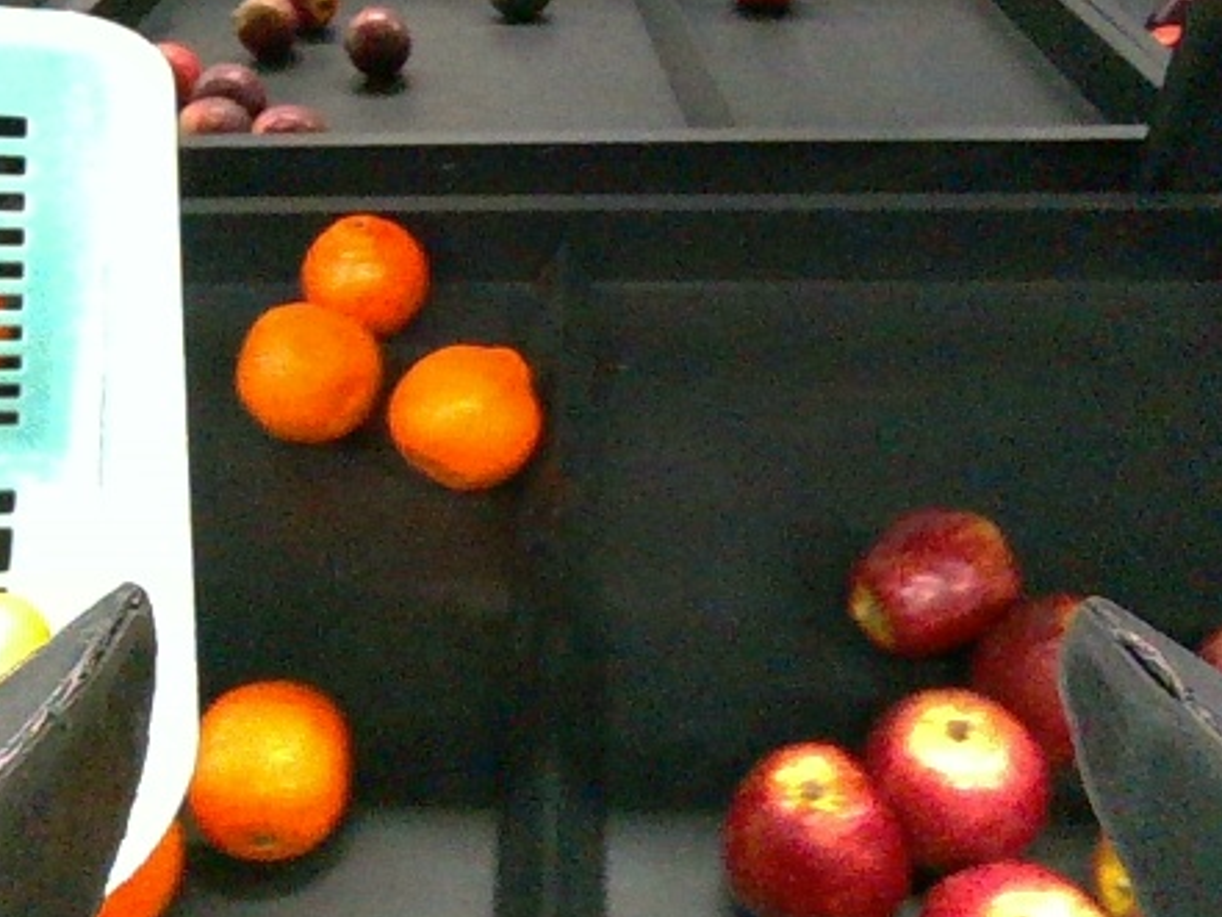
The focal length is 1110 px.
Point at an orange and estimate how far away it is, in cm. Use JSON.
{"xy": [272, 752], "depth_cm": 48.1}
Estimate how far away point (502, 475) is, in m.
0.682
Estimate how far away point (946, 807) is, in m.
0.463
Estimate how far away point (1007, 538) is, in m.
0.667
